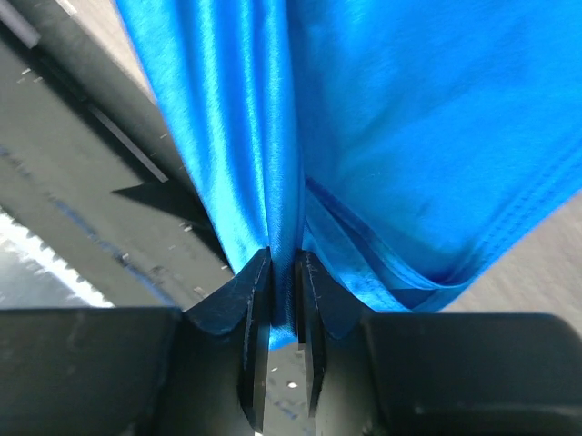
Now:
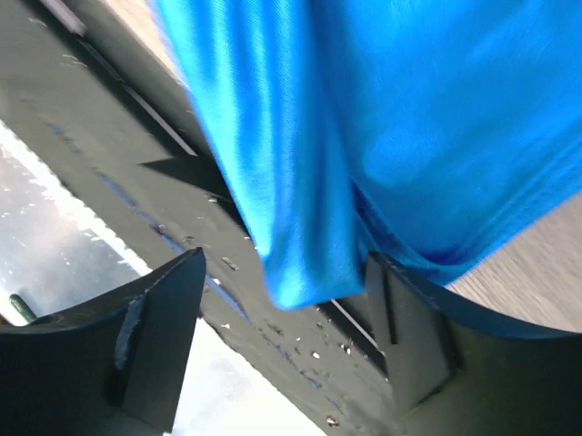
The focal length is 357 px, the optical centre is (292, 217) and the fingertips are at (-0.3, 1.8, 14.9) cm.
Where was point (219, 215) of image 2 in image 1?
[195, 244]
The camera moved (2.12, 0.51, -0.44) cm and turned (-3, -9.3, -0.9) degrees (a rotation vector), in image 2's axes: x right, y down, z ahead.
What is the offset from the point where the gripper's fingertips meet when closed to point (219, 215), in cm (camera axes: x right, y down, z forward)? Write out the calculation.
In image 1: (195, 244)
Lens distortion: small
Corrected for the turn = (195, 244) rotated by (3, 9.3, 0.9) degrees = (255, 224)
Shift in x = 255 − 219 = 36 px
Pixels from centre = 255 − 292 = -37 px
Depth = (focal length × move right − pixels from centre × move ahead) / shift = (357 × 2.12 − (-37) × (-0.44)) / 36 = (756.84 − 16.28) / 36 = 740.56 / 36 = 20.6 cm
Right of the camera = (x − centre x) × depth / focal length = (219 − 292) × 20.6 / 357 = -4.2 cm
Down from the camera = (y − centre y) × depth / focal length = (215 − 217) × 20.6 / 357 = -0.1 cm
Offset = (right, down, depth) − fingertips = (-4.2, -0.1, 20.6) − (-0.3, 1.8, 14.9) = (-3.9, -1.9, 5.7) cm
Would the fingertips close on that exact spot? no
